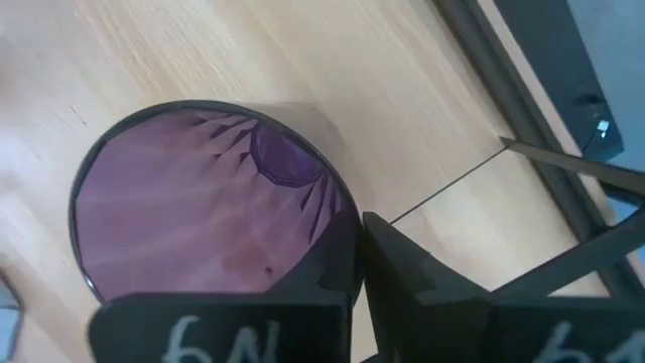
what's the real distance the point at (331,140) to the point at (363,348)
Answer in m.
approx. 0.221 m

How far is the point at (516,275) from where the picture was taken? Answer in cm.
approx. 29.9 cm

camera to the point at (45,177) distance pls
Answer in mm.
approx. 323 mm

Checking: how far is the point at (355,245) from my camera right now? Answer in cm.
approx. 8.7 cm

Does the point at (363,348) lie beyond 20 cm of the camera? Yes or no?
yes

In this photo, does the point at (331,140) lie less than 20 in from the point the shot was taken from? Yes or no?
yes

